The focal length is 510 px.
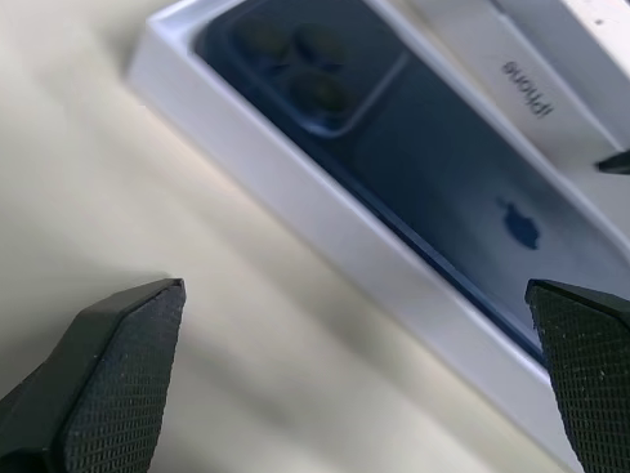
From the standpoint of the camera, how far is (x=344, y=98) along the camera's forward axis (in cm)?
13.1

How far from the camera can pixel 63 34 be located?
4.80 inches

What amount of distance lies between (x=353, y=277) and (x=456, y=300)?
26 mm

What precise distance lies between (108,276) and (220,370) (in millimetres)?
29

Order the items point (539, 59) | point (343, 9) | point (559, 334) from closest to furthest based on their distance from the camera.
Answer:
1. point (559, 334)
2. point (343, 9)
3. point (539, 59)

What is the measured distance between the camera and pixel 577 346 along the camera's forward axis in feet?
0.272

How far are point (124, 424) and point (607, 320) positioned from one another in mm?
72

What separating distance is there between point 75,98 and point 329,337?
8.0 centimetres

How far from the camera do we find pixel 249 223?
0.402ft

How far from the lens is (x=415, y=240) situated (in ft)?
0.394

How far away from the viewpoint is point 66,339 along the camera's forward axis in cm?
6.9

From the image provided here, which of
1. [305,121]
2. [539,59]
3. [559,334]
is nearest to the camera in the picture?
[559,334]

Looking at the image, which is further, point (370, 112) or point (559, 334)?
point (370, 112)

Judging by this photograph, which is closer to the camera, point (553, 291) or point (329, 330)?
point (553, 291)

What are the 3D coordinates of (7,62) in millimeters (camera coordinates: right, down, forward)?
(-68, -39, 112)

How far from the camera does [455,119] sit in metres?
0.163

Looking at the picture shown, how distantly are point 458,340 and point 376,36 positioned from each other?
0.313ft

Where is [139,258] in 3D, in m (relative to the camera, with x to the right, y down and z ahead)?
(-0.036, 0.005, 0.105)

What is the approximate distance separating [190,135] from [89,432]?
0.264ft

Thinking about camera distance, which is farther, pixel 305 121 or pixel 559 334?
pixel 305 121

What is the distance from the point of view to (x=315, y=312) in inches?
4.75

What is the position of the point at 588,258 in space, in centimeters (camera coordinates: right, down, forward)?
(8.9, 0.7, 16.4)

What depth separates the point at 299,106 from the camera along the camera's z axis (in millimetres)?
119
